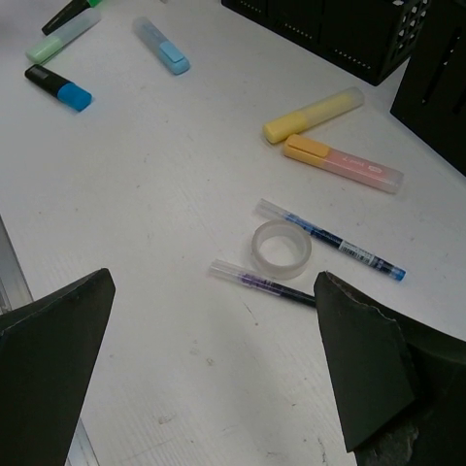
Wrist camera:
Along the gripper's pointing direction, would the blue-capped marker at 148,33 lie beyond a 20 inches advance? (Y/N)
N
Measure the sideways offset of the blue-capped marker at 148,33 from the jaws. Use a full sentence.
Measured left/right from the fingertips, the blue-capped marker at 148,33 sits 10.1 centimetres to the left.
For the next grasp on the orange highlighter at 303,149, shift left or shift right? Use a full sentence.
The lateral correction needed for the orange highlighter at 303,149 is to the right.
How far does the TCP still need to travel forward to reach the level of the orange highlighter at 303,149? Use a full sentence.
In the gripper's forward direction, the gap from the tips to the orange highlighter at 303,149 measures 22.1 centimetres.
